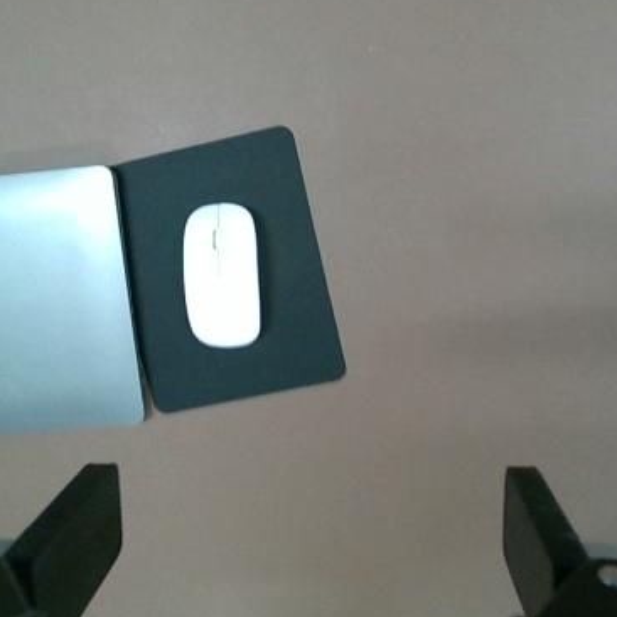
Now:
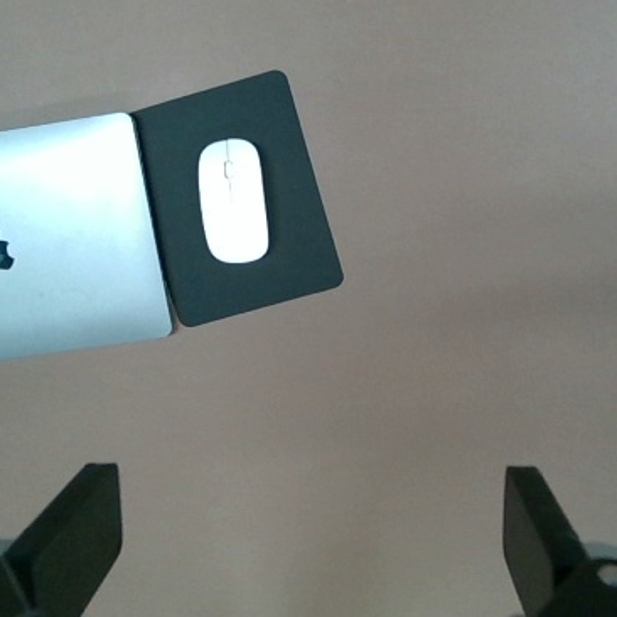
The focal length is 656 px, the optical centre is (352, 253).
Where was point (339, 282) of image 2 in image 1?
[341, 374]
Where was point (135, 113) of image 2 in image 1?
[117, 167]
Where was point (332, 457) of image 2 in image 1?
[322, 575]
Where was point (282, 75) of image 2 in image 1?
[287, 131]
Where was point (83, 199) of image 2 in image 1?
[52, 262]
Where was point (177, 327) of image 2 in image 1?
[151, 413]
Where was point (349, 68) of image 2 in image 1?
[366, 127]
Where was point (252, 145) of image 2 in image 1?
[247, 212]
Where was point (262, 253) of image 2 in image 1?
[252, 337]
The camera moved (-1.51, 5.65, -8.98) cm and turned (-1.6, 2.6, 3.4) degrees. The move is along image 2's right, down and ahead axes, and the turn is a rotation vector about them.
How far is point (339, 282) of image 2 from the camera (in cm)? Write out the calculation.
Same point in image 1: (341, 374)
Lens distortion: small
With the camera's turn undone = (341, 374) rotated by (1.6, -2.6, -3.4) degrees = (318, 357)
Shift in y = 357 - 282 = 75 px
Pixels from centre = 357 - 253 = 104 px
Depth = (focal length × move down - pixels from centre × move ahead) / shift = (656 × 5.65 - 104 × (-8.98)) / 75 = (3706.4 - (-933.92)) / 75 = 4640.32 / 75 = 61.9 cm
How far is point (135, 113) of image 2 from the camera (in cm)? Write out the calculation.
Same point in image 1: (117, 167)
Lens distortion: small
With the camera's turn undone = (117, 167) rotated by (1.6, -2.6, -3.4) degrees = (76, 162)
Shift in x = 76 - 135 = -59 px
Pixels from centre = 76 - 352 = -276 px
Depth = (focal length × move right - pixels from centre × move ahead) / shift = (656 × (-1.51) - (-276) × (-8.98)) / (-59) = (-990.56 - 2478.48) / (-59) = -3469.04 / (-59) = 58.8 cm
